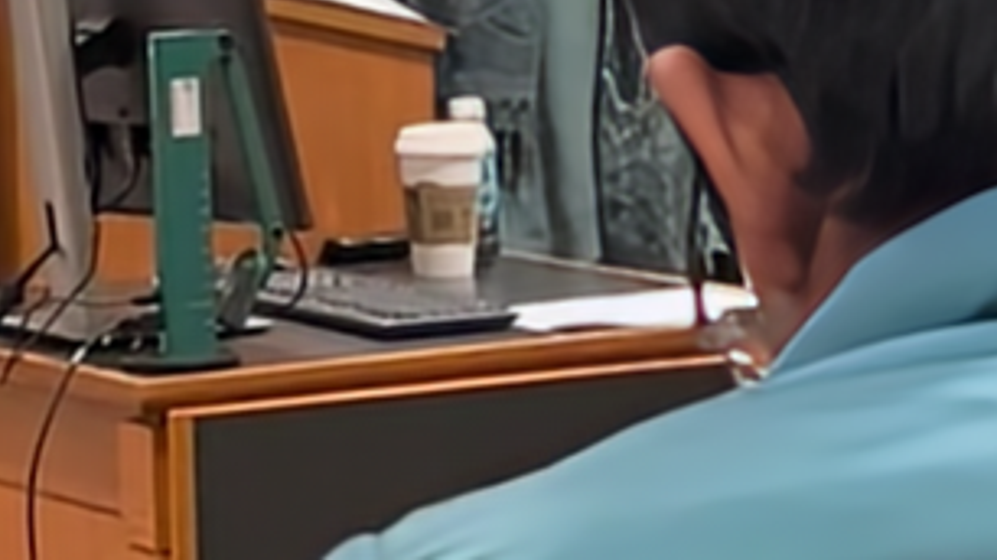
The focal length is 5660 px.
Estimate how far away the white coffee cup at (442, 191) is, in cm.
516.6
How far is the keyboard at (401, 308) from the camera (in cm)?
482.9
